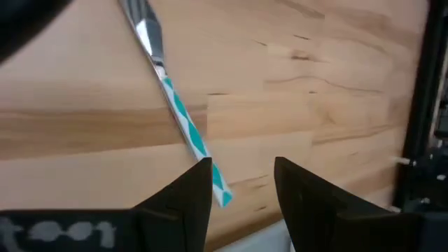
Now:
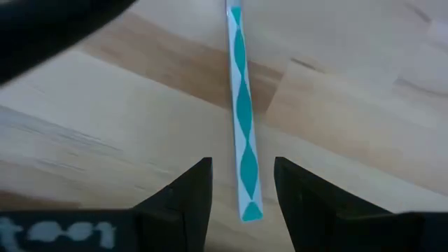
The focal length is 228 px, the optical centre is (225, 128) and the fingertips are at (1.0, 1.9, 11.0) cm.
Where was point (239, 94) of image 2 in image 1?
[189, 130]
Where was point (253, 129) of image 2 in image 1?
[205, 146]
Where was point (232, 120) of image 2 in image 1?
[189, 148]
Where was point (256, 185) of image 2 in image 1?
[221, 180]
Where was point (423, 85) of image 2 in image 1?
[277, 79]
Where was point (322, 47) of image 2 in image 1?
[222, 80]
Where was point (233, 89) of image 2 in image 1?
[184, 128]
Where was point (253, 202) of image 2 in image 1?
[225, 191]
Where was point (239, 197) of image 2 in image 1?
[213, 191]
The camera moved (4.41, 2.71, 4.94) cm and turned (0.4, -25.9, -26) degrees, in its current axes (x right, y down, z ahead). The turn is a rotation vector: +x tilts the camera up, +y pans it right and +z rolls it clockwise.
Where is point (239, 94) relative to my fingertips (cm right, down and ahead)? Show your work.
Same point in image 1: (189, 130)
Lens distortion: small
With the camera's turn undone = (189, 130) rotated by (-0.4, 25.9, 26) degrees = (293, 139)
Shift in x = 293 − 239 = 54 px
Pixels from centre = 293 − 225 = 68 px
Depth = (focal length × move right − pixels from centre × move ahead) / shift = (228 × 4.41 − 68 × 4.94) / 54 = (1005.48 − 335.92) / 54 = 669.56 / 54 = 12.4 cm
Right of the camera = (x − centre x) × depth / focal length = (239 − 225) × 12.4 / 228 = 0.8 cm
Down from the camera = (y − centre y) × depth / focal length = (94 − 128) × 12.4 / 228 = -1.8 cm
From the fingertips = (right, down, depth) − fingertips = (0.8, -1.8, 12.4) − (1.0, 1.9, 11.0) = (-0.2, -3.7, 1.4) cm
If I closed now, would that point be between the fingertips? no
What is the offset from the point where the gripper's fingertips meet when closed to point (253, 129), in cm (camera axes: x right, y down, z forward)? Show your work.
Same point in image 1: (205, 146)
Lens distortion: small
With the camera's turn undone = (205, 146) rotated by (-0.4, 25.9, 26) degrees = (301, 162)
Shift in x = 301 − 253 = 48 px
Pixels from centre = 301 − 225 = 76 px
Depth = (focal length × move right − pixels from centre × move ahead) / shift = (228 × 4.41 − 76 × 4.94) / 48 = (1005.48 − 375.44) / 48 = 630.04 / 48 = 13.1 cm
Right of the camera = (x − centre x) × depth / focal length = (253 − 225) × 13.1 / 228 = 1.6 cm
Down from the camera = (y − centre y) × depth / focal length = (129 − 128) × 13.1 / 228 = 0.1 cm
From the fingertips = (right, down, depth) − fingertips = (1.6, 0.1, 13.1) − (1.0, 1.9, 11.0) = (0.6, -1.8, 2.1) cm
If I closed now, would that point be between the fingertips? no
